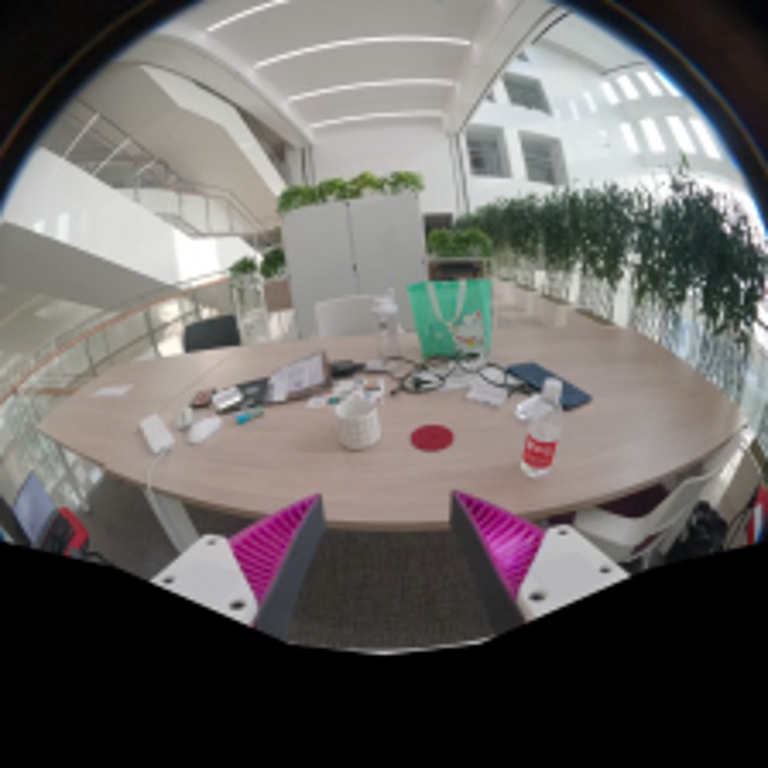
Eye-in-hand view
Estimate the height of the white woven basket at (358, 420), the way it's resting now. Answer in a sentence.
I'd say 7.7cm.
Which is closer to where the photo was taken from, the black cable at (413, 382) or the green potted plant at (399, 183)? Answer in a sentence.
It's the black cable.
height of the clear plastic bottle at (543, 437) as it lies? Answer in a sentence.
Its top is 17.7cm up.
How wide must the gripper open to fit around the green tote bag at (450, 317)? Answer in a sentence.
My estimate is 24.0cm.
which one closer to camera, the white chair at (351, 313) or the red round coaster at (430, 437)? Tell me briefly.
Looks like the red round coaster.
